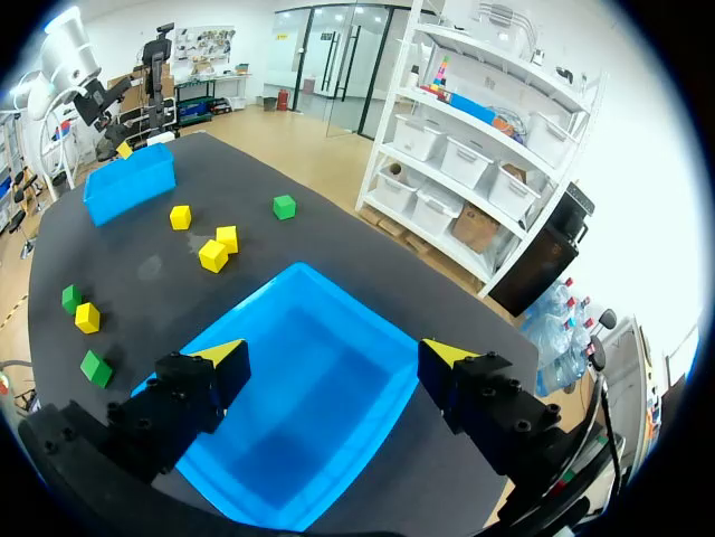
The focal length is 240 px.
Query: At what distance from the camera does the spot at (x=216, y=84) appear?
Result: It's 2462mm away.
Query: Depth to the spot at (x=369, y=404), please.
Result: Approximately 227mm.
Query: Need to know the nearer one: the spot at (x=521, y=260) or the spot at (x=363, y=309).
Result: The spot at (x=363, y=309) is in front.
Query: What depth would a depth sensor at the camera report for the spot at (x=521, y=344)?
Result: The camera is 321mm from the spot at (x=521, y=344).
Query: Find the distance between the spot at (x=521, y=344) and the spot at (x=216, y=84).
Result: Roughly 4256mm.
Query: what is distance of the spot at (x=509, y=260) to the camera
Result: 1151mm or so.
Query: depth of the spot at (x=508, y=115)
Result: Around 869mm.
